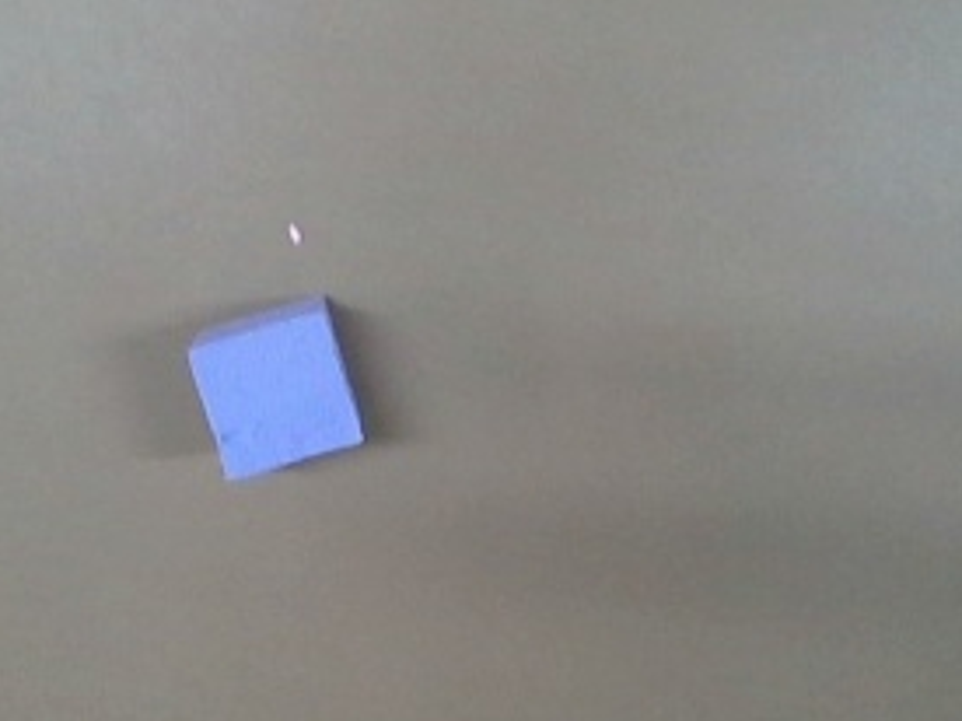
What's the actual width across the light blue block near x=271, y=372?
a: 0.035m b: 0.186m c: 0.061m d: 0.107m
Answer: c
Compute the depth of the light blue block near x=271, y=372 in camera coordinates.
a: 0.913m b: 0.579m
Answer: b
